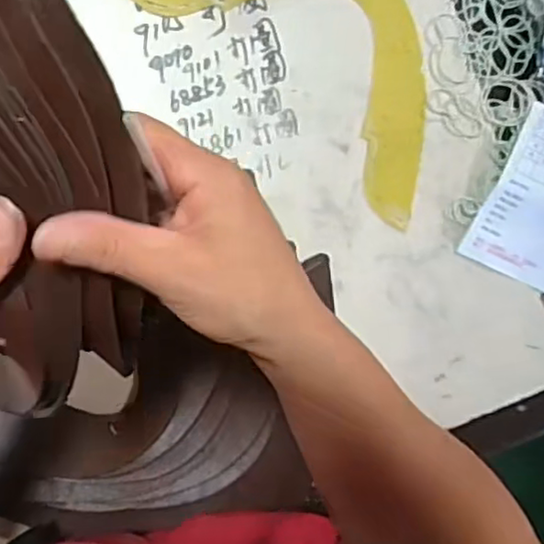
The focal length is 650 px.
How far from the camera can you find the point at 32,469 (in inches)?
20.05

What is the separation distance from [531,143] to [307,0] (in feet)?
0.753

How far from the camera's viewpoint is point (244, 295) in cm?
26.3

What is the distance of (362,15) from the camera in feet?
1.843

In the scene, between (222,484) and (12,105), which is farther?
(222,484)

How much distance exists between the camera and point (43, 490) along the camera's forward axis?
1.676 feet

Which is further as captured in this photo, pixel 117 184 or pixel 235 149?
pixel 235 149

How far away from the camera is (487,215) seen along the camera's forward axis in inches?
23.35

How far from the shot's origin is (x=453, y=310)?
598 mm

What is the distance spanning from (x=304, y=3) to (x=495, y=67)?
0.614ft

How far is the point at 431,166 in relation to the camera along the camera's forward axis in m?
0.590

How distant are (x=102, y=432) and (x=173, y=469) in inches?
2.61

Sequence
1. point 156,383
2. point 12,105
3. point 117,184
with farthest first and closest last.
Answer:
1. point 156,383
2. point 117,184
3. point 12,105

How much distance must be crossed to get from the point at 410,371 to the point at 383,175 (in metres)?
0.178

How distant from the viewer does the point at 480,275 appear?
597mm

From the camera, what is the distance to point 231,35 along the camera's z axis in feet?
1.788

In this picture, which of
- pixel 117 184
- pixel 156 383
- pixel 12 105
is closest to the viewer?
pixel 12 105

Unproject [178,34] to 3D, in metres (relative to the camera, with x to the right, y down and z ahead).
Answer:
(-0.079, -0.201, 0.534)

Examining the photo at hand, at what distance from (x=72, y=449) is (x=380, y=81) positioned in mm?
405

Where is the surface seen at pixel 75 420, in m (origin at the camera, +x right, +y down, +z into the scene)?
(-0.156, 0.117, 0.512)

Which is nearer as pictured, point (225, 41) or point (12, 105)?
point (12, 105)

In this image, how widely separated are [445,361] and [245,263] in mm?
391

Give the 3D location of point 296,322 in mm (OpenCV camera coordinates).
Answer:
(10, 21, 278)
